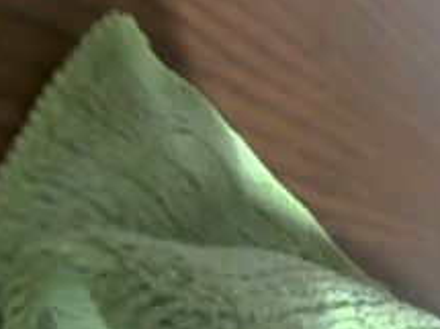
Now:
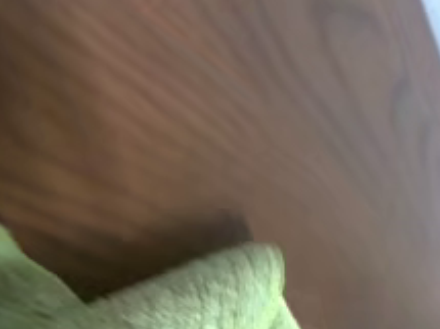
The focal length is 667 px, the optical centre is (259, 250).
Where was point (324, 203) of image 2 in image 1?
out of view
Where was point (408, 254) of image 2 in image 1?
out of view
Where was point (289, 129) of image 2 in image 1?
out of view
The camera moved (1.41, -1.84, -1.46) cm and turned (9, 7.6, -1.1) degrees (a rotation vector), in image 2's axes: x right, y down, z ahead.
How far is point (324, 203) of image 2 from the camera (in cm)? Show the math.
Same point in image 1: out of view, so can't triangulate
Depth by eye: about 31.9 cm
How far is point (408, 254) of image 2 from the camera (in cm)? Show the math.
Same point in image 1: out of view, so can't triangulate
Depth by eye: about 49.0 cm
